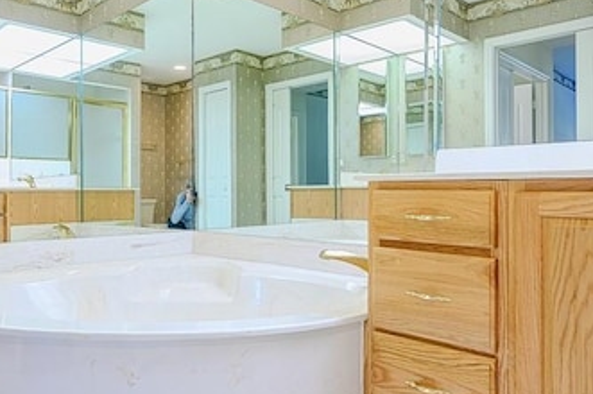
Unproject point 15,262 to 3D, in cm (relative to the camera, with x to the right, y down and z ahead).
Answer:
(-121, 28, 217)

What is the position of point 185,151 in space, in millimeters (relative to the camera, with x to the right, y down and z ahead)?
(-649, -264, 3015)

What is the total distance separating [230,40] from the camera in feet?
9.61

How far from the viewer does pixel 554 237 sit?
1.29 metres

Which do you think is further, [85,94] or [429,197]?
[85,94]

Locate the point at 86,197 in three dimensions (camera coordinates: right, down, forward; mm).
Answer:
(-1094, 4, 2670)

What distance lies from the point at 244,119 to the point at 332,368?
171 centimetres

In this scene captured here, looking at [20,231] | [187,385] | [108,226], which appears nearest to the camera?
[187,385]

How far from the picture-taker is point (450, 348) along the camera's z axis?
1.45m

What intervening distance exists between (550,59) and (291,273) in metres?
1.23

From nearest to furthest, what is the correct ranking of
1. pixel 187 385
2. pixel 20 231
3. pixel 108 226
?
1. pixel 187 385
2. pixel 20 231
3. pixel 108 226

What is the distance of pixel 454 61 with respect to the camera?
213 cm

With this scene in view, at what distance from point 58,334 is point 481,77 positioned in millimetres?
1686

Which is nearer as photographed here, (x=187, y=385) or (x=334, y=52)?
(x=187, y=385)

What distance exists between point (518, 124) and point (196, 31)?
1.81 m

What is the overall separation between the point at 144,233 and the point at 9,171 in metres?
0.71

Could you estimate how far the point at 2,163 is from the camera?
7.65 feet

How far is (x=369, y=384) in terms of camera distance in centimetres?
162

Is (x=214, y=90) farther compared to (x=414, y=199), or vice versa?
(x=214, y=90)

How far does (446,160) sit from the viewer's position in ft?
6.72

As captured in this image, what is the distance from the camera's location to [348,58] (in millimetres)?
2512

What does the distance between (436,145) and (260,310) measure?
3.22ft

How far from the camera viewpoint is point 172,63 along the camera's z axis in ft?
9.68
